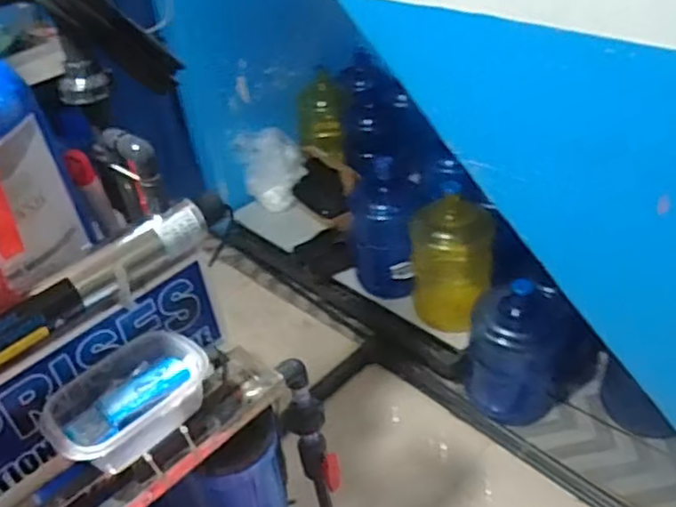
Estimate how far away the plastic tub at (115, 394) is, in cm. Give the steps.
Endpoints: (59, 454), (202, 347)
Real span ≈ 20.8 cm
Span in pixels = √((202 - 59)² + (454 - 347)²) = 179 px
Focal length ≈ 630 px
Depth = focal length · real span / span in pixels = 630 · 20.8 / 179 = 73.2 cm
